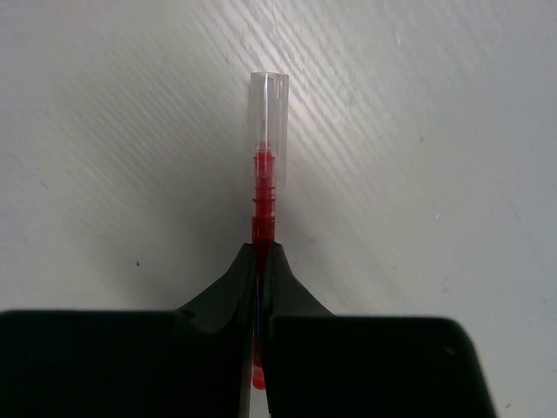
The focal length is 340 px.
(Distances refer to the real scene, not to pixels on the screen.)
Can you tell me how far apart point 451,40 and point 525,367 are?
18.1 cm

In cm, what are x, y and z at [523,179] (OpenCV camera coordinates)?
(11.8, -1.7, 16.2)

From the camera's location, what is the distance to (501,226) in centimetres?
16.8

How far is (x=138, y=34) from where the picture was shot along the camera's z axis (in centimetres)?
13.6

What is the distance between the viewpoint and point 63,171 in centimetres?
14.8

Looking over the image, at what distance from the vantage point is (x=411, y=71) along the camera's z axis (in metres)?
0.146

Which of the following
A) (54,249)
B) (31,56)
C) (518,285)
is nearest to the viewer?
(31,56)

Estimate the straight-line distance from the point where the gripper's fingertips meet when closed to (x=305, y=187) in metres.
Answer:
0.035

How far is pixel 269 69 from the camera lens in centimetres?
14.2

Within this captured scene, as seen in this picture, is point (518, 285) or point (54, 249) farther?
point (518, 285)

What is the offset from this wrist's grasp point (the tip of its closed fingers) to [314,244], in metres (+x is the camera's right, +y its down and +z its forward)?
(0.023, -0.002, 0.014)

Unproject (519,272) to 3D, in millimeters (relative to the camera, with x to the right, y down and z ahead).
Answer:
(125, 30, 175)

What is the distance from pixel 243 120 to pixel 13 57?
94 millimetres

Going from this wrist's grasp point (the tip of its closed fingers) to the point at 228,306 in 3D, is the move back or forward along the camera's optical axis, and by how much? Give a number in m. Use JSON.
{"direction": "back", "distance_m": 0.068}

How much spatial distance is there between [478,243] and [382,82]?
9.3 centimetres

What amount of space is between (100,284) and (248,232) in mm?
75

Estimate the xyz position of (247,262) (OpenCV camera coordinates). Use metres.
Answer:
(-0.011, 0.017, 0.119)

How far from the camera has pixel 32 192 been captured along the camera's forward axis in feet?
0.488

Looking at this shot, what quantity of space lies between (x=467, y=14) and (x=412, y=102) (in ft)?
0.135

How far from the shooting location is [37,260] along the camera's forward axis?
15.7 cm

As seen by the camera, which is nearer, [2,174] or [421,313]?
[2,174]

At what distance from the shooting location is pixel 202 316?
0.073m

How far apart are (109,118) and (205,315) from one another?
0.109m

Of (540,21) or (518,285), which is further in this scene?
(518,285)

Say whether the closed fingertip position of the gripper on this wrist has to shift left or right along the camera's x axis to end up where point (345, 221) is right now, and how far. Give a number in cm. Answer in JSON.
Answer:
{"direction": "right", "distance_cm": 3.8}

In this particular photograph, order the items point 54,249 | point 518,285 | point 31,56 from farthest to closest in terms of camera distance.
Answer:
point 518,285 > point 54,249 > point 31,56

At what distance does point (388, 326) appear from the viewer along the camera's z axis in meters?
0.033
